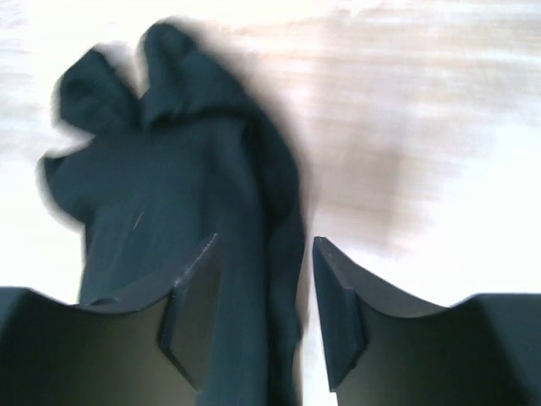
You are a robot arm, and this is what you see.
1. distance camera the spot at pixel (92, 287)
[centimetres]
about 20.3 centimetres
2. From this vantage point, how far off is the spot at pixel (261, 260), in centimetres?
about 18.3 centimetres
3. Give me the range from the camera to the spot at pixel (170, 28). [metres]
about 0.186 metres
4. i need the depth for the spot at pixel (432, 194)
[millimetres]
about 157 millimetres
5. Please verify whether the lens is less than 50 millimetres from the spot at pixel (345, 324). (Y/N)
N
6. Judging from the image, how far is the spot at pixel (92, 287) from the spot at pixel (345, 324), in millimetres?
about 178 millimetres
